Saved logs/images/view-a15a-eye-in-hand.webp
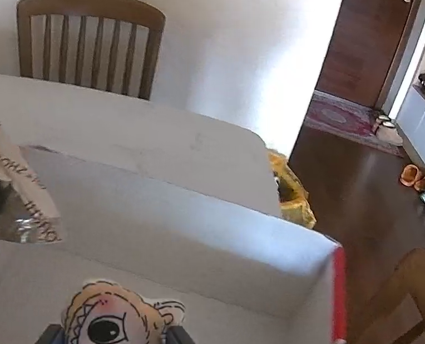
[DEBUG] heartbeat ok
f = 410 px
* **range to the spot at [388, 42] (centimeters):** 281.0
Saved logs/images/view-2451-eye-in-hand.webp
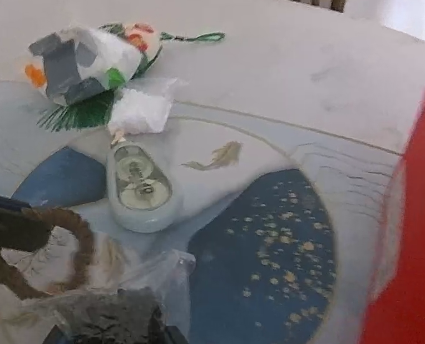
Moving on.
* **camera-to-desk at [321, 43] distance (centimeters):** 48.9
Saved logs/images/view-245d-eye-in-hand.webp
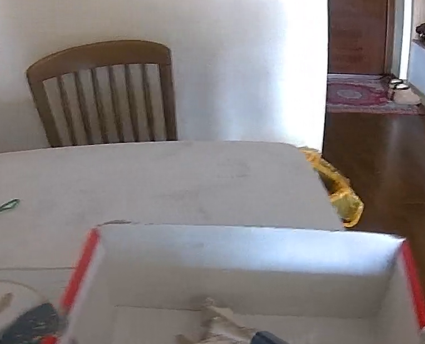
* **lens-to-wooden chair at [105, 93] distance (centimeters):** 129.3
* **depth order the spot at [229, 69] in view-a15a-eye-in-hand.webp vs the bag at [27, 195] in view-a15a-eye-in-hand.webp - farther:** spot at [229, 69] in view-a15a-eye-in-hand.webp
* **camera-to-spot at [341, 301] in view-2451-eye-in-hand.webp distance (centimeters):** 25.1
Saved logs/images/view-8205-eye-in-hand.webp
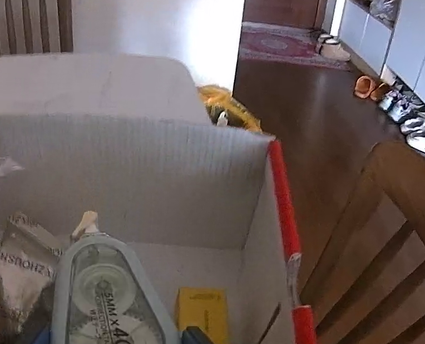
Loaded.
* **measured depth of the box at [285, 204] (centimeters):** 21.6
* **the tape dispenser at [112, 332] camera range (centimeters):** 13.0
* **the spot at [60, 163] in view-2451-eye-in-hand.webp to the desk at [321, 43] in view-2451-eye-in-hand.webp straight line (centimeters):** 34.6
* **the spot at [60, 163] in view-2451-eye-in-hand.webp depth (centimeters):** 32.4
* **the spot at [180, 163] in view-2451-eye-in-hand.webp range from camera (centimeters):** 32.9
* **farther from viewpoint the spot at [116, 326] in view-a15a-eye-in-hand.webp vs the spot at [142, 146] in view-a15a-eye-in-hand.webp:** spot at [142, 146] in view-a15a-eye-in-hand.webp
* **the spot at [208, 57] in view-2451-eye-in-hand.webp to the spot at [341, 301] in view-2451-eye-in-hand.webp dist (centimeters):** 29.8
